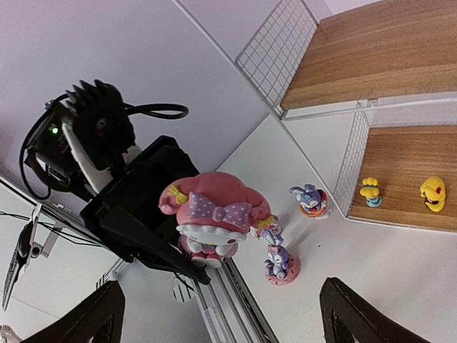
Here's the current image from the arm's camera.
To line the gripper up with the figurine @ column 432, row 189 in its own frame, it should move 27.1cm to the right and 3.6cm down.
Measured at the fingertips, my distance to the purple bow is 4.0cm.
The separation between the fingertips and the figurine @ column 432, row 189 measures 30.6cm.
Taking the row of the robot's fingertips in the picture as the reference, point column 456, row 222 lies above it.
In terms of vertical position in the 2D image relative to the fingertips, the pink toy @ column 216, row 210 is further up.
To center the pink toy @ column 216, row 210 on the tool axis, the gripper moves 0.2cm to the left and 2.3cm up.
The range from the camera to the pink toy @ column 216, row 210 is 11.2cm.
